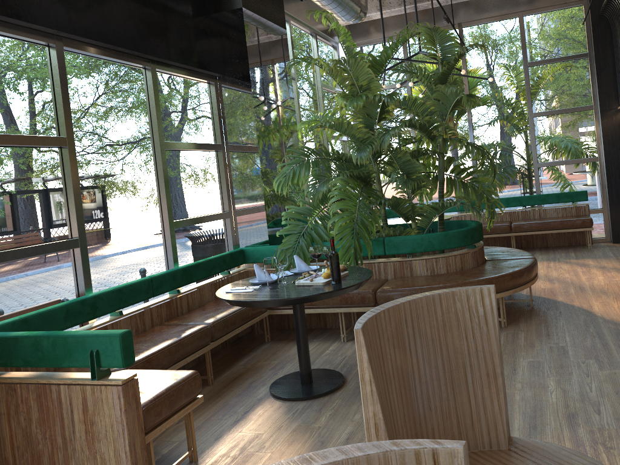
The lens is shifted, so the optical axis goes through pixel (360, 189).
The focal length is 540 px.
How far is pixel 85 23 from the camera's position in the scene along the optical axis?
3.84 meters

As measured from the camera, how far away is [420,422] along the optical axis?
4.28ft

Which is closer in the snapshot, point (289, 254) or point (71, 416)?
point (71, 416)

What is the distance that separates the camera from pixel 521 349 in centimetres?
408

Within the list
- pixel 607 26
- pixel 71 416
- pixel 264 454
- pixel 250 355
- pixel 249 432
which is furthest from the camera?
pixel 607 26

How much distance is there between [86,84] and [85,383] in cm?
237

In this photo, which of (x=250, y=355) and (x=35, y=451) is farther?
(x=250, y=355)

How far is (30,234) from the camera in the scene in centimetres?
342

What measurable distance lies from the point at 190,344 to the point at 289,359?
97cm

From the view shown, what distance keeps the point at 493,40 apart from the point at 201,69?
17.6 feet

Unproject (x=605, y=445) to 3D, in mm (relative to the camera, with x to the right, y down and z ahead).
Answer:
(1193, 1249, 2619)

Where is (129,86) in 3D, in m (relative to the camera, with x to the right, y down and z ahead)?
(-1.90, -0.84, 4.41)

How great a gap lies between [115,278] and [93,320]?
40 cm

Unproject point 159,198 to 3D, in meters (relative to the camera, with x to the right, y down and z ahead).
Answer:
(-1.74, 0.08, 4.63)

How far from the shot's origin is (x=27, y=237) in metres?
3.40

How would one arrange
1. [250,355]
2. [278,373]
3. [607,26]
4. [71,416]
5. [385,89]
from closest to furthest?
[71,416], [278,373], [250,355], [607,26], [385,89]

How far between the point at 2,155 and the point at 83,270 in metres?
0.92

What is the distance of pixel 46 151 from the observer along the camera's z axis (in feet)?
11.8

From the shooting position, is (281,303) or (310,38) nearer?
(281,303)

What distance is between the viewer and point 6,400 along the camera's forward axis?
2.64 metres

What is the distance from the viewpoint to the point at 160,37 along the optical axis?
4616mm

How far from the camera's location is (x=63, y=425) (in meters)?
2.54

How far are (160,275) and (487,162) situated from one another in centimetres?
608
